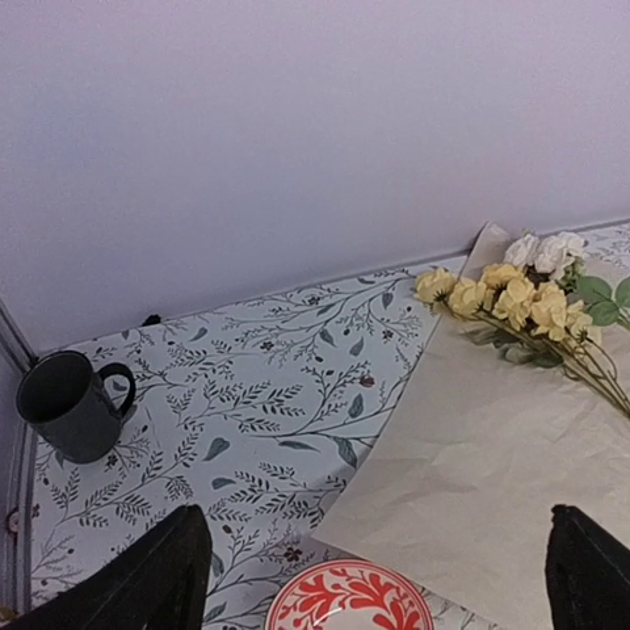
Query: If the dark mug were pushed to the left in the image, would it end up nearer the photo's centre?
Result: No.
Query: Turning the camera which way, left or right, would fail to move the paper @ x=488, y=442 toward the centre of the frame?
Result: Left.
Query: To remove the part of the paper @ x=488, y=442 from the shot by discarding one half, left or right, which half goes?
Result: Right.
